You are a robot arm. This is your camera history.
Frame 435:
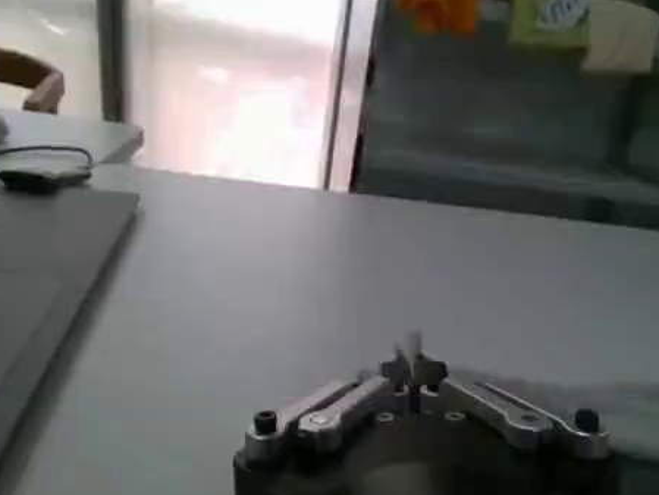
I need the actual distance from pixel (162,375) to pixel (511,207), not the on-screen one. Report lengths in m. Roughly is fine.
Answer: 1.5m
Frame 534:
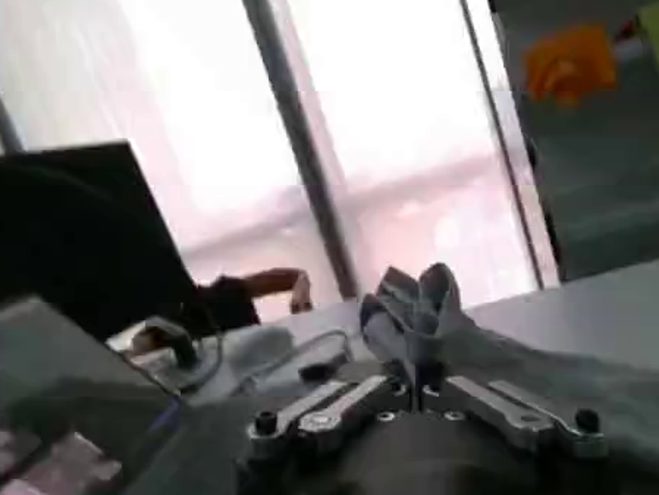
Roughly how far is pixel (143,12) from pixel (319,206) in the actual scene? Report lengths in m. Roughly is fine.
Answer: 1.0m
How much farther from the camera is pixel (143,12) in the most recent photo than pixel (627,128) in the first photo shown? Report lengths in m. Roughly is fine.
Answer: 0.4m
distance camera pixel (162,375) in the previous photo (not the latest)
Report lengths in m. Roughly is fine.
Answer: 0.3m
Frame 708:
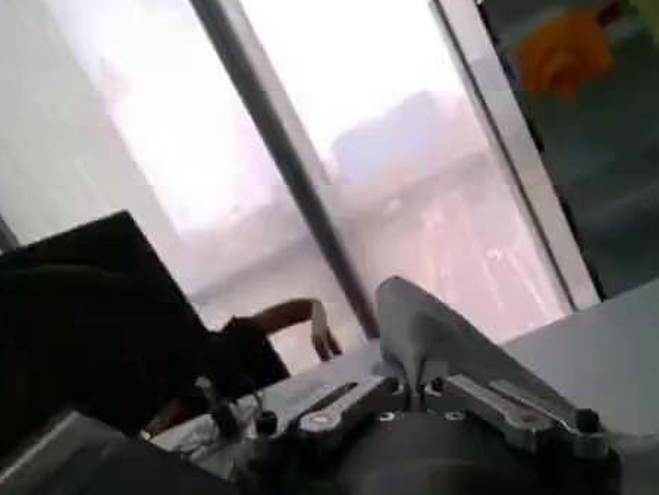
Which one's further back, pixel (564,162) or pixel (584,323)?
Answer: pixel (564,162)
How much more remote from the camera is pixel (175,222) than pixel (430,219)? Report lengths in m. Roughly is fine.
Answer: 0.3m
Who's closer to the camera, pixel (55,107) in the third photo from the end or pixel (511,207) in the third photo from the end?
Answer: pixel (55,107) in the third photo from the end
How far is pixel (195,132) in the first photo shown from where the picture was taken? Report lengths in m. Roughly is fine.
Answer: 1.7m
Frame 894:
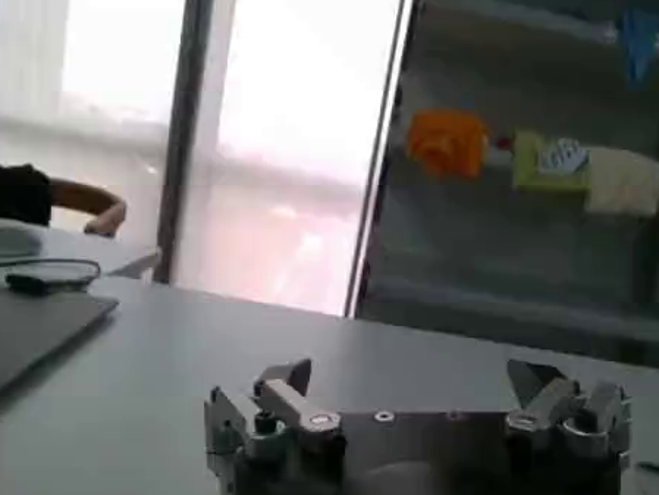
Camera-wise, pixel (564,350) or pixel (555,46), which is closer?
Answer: pixel (555,46)
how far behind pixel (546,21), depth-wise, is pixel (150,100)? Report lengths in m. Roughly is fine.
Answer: 0.7m
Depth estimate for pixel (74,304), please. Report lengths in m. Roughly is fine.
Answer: 0.5m
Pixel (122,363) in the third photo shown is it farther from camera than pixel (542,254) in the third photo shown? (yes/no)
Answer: no
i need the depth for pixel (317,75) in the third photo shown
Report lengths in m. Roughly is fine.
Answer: 1.7m
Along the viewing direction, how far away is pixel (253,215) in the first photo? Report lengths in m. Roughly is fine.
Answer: 0.5m
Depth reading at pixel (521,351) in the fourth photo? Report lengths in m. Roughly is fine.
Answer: 0.6m
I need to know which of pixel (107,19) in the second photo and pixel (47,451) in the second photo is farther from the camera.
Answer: pixel (107,19) in the second photo
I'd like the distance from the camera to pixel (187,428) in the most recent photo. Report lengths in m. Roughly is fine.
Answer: 0.3m
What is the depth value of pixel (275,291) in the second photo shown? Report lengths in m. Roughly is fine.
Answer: 1.8m
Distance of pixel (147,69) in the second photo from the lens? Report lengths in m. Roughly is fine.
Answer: 2.0m
